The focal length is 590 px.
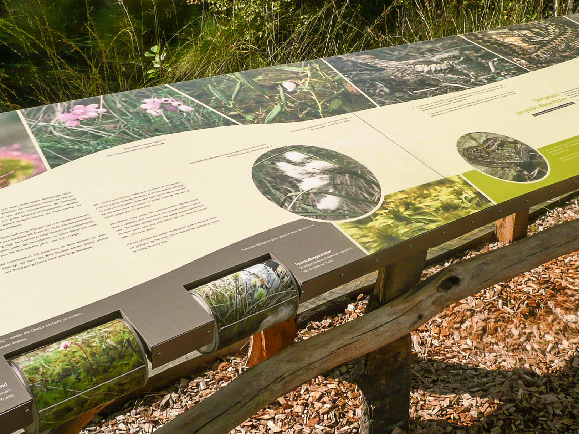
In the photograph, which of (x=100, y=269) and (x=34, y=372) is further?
(x=100, y=269)

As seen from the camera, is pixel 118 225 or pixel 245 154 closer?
pixel 118 225

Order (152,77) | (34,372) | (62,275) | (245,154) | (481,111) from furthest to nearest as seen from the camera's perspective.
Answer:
1. (152,77)
2. (481,111)
3. (245,154)
4. (62,275)
5. (34,372)

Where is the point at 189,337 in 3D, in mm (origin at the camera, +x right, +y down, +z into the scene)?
(-185, 223, 1099)

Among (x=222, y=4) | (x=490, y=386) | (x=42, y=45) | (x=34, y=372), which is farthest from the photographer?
(x=222, y=4)

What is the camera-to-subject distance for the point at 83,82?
11.8ft

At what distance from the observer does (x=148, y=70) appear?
13.1 feet

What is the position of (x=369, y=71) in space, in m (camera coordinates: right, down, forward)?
(0.29, -0.53, 2.17)

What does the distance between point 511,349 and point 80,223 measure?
200 cm

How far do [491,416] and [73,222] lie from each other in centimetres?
173

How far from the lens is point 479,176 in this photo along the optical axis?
1.63m

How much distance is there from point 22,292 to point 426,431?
5.34 ft

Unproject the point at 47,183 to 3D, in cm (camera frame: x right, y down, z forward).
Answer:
(-57, -8, 139)

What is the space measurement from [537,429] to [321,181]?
1378mm

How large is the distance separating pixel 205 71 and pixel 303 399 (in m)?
2.51

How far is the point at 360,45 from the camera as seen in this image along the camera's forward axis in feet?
17.9

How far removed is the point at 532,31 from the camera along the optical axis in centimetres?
266

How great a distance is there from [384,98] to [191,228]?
95cm

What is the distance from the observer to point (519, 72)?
7.41 feet

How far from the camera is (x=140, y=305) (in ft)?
3.68

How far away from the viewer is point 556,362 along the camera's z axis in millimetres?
2522

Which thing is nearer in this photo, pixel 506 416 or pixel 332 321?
pixel 506 416

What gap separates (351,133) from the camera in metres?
1.75
